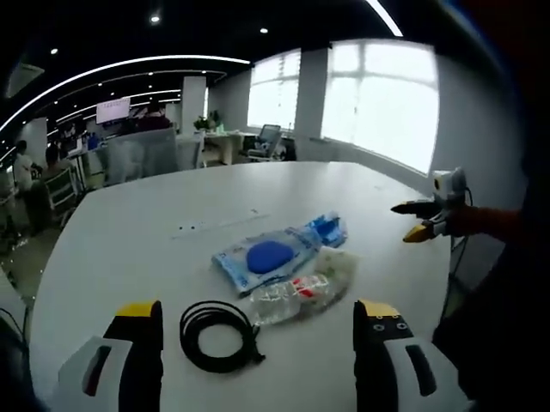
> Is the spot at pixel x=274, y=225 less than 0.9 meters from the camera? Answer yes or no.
Yes
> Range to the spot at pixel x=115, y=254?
Roughly 34 centimeters
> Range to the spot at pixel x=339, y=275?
Roughly 32 centimeters
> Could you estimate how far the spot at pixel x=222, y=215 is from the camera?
Roughly 51 centimeters
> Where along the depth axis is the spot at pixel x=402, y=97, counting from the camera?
Roughly 130 centimeters
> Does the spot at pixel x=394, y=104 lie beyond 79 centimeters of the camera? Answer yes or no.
Yes
